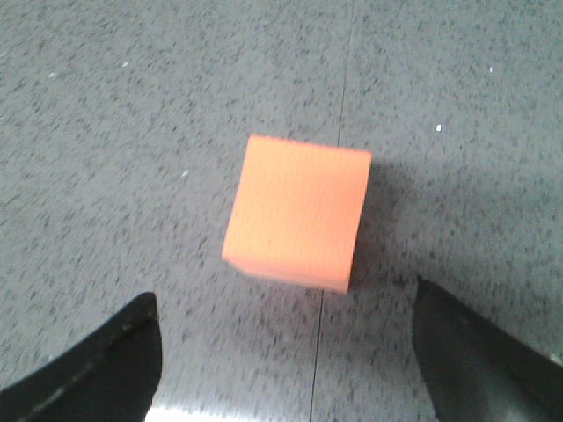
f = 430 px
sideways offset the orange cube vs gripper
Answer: To line the gripper up with the orange cube, it needs to move 0.3 cm right.
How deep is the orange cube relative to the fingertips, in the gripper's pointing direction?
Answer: The along-axis distance from the fingertips to the orange cube works out to 8.3 cm.
